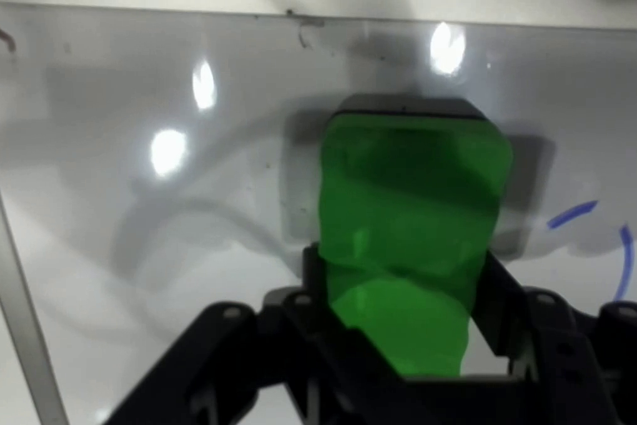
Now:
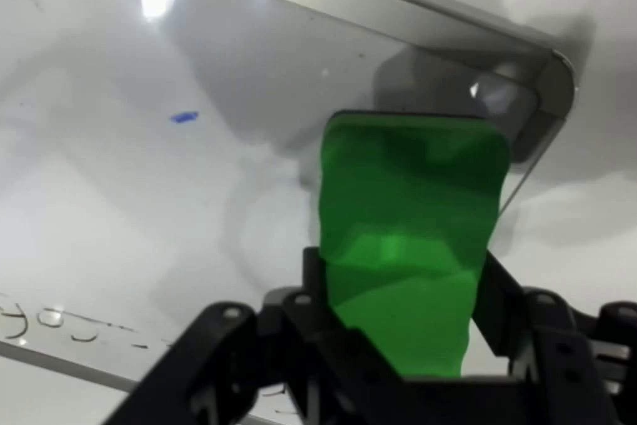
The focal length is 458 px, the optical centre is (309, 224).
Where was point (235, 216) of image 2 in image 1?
hidden
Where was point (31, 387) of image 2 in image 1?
out of view
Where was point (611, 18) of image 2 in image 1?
out of view
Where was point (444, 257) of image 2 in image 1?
moved
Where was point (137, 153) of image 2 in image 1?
hidden
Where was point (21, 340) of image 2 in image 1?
out of view
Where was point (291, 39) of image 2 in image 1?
out of view
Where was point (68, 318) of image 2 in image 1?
out of view
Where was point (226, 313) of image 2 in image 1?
on the gripper
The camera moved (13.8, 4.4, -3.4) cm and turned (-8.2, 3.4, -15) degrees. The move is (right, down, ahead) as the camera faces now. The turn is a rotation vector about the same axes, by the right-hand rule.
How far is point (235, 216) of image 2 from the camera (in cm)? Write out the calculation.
In image 1: hidden, so can't triangulate
Depth by eye ≈ 22.6 cm
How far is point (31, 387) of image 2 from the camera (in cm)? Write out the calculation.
In image 1: out of view, so can't triangulate
Depth by eye ≈ 33.3 cm
